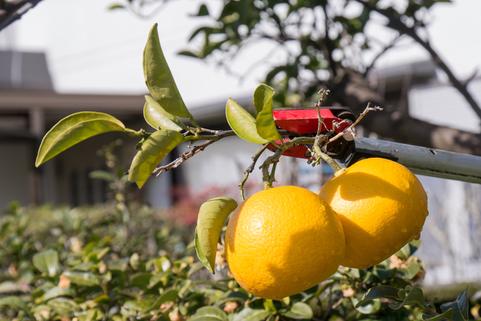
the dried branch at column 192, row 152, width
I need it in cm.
In reality, the dried branch at column 192, row 152 is 0.4 cm wide.

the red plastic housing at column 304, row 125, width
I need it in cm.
In reality, the red plastic housing at column 304, row 125 is 3.9 cm wide.

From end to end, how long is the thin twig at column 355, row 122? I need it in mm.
Based on the photo, the length of the thin twig at column 355, row 122 is estimated at 50 mm.

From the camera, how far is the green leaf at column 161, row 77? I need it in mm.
From the viewpoint of this photo, the green leaf at column 161, row 77 is 454 mm away.

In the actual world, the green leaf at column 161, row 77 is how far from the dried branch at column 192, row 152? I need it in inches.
The 3D distance between the green leaf at column 161, row 77 and the dried branch at column 192, row 152 comes to 2.4 in.

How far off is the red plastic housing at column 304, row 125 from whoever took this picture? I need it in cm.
In camera coordinates, the red plastic housing at column 304, row 125 has a depth of 48.1 cm.

